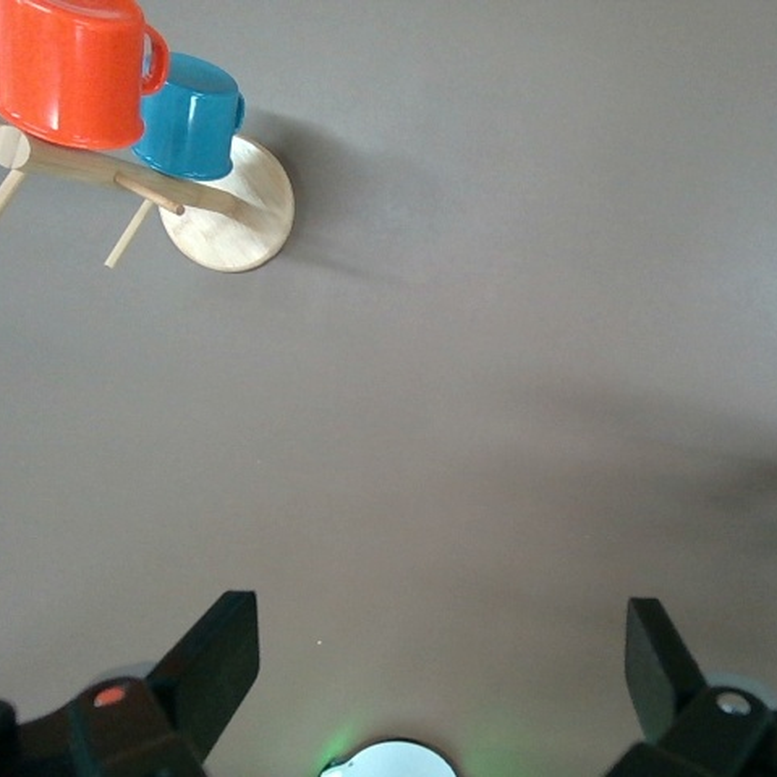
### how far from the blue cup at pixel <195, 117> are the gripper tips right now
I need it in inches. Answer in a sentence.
Measured at the fingertips, my distance to the blue cup at pixel <195, 117> is 17.6 in.

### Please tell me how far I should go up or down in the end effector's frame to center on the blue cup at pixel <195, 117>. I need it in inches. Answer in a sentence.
In the gripper's frame, the vertical correction needed to align with the blue cup at pixel <195, 117> is 9.5 in up.

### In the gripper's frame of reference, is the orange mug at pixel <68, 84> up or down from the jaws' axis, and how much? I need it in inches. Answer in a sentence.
The gripper's vertical error to the orange mug at pixel <68, 84>, expressed in its own frame, is 8.3 in up.

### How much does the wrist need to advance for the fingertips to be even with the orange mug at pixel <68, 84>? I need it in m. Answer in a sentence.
For the fingertips to be even with the orange mug at pixel <68, 84>, the arm must advance 0.183 m.

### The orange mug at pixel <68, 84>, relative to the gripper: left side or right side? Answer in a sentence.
Relative to the gripper, the orange mug at pixel <68, 84> is on the left.

